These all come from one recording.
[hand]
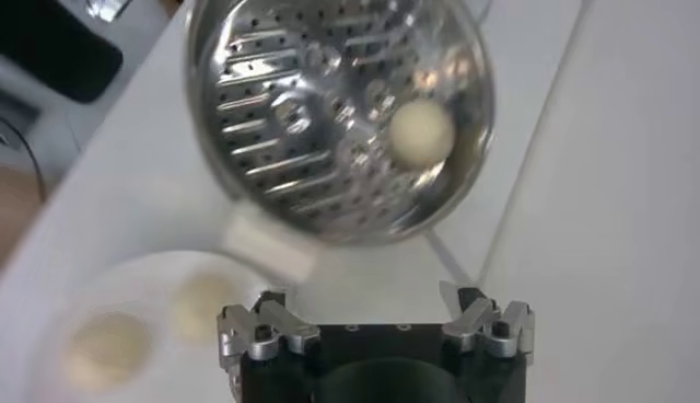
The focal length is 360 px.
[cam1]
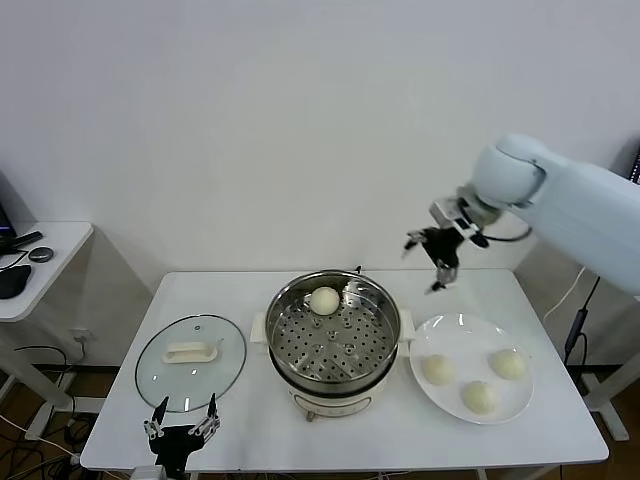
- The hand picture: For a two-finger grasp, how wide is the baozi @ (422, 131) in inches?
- 2.7 inches
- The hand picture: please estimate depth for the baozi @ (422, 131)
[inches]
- 15.0 inches
